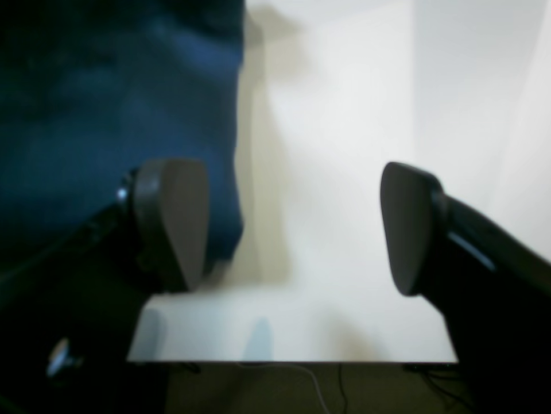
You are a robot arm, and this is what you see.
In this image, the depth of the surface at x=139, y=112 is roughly 20.2 centimeters.
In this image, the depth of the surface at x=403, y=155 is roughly 22.5 centimeters.
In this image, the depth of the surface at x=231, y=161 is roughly 20.5 centimeters.
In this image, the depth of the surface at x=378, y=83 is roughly 23.3 centimeters.
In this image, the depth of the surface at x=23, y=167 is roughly 18.8 centimeters.
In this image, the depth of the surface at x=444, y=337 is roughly 20.4 centimeters.
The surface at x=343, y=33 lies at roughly 23.8 centimeters from the camera.
